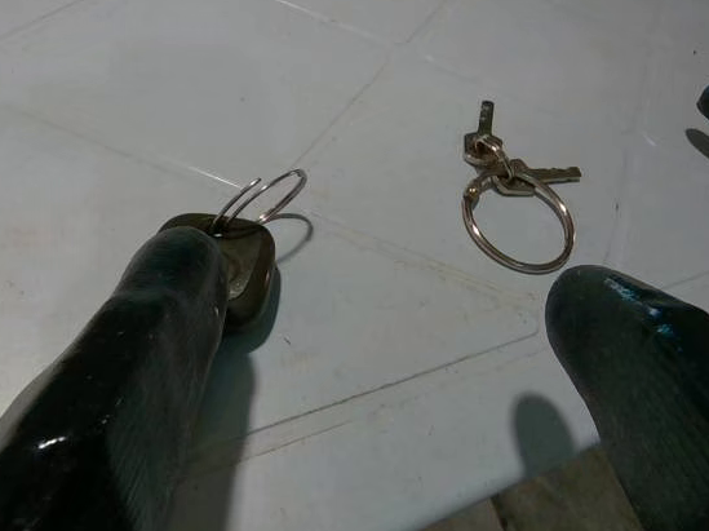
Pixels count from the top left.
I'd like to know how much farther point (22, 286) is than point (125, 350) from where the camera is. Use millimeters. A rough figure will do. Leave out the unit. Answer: 62
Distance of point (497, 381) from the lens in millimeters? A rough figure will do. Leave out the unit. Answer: 147
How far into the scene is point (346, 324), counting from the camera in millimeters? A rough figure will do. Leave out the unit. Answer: 146
